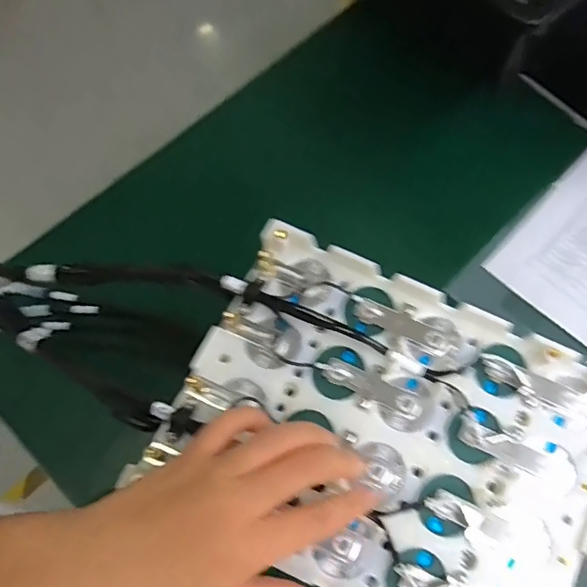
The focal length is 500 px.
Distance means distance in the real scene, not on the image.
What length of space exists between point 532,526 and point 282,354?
0.169m

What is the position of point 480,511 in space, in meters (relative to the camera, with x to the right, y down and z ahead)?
(0.102, 0.118, 0.250)

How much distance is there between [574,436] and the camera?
0.264 metres

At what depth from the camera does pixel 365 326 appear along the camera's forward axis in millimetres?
298

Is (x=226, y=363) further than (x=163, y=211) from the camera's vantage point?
No

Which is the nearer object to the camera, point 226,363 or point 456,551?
point 456,551

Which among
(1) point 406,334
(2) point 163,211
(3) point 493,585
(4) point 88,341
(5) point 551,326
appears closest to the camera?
(3) point 493,585

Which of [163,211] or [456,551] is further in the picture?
[163,211]

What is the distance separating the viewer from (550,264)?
46.1 cm

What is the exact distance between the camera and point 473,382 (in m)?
0.279

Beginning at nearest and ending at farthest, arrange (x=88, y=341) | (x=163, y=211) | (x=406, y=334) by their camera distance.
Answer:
(x=406, y=334), (x=88, y=341), (x=163, y=211)

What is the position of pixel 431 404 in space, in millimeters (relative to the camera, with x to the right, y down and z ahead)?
(80, 64, 277)

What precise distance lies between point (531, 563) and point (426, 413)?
0.319 ft

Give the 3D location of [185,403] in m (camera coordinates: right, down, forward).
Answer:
(-0.060, 0.063, 0.284)

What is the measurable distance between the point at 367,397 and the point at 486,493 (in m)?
0.085

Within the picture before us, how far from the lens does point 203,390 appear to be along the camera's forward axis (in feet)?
0.934

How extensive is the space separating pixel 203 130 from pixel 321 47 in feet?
0.504

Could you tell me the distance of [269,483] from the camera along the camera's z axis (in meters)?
0.212

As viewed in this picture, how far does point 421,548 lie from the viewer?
0.243 metres

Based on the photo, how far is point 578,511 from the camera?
0.804ft

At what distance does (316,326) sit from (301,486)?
0.110m

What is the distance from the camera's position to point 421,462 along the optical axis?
263 mm

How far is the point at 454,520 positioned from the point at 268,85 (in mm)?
481
